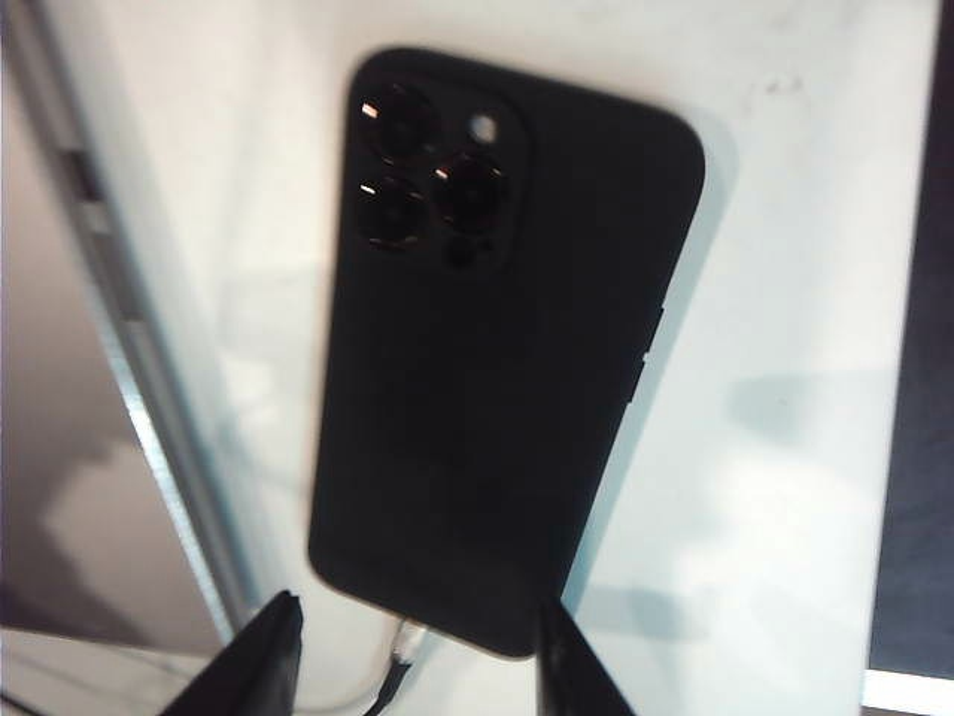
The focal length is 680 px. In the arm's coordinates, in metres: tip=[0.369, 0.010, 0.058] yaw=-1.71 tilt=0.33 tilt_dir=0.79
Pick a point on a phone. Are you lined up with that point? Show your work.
Phone: pixel (500, 360)
Where the gripper would land: (544, 392)
Gap right in the picture ≈ -0.011 m
Gap up in the picture ≈ 0.008 m
Picture right, in the arm's axes = (cos(yaw), sin(yaw)) = (cos(-1.71), sin(-1.71)) = (-0.139, -0.990)
Picture up, in the arm's axes = (-sin(yaw), cos(yaw)) = (0.990, -0.139)
Move = gap right × picture right + gap up × picture up = -0.011 × (-0.139, -0.990) + 0.008 × (0.990, -0.139) = (0.009, 0.010) m
Target = tip + move = (0.369, 0.010) + (0.009, 0.010) = (0.378, 0.020) m
Length of the move = √(0.009² + 0.010²) = 0.013 m
Lined up (within 0.02 m)? 0.013 < 0.02, so yes
